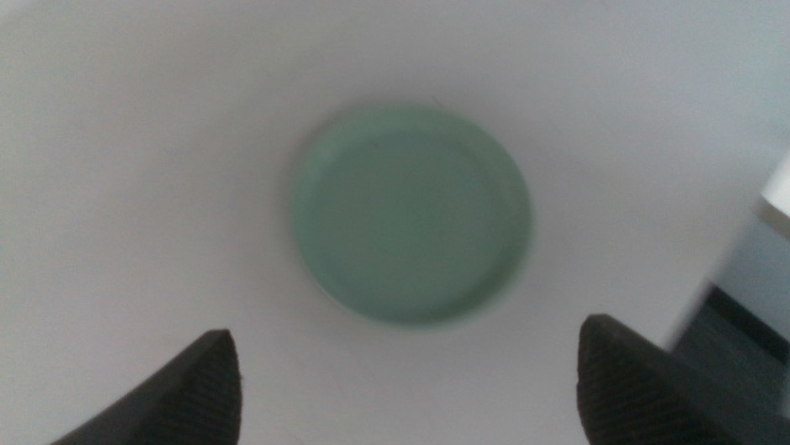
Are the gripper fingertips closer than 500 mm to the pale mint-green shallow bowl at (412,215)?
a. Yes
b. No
a
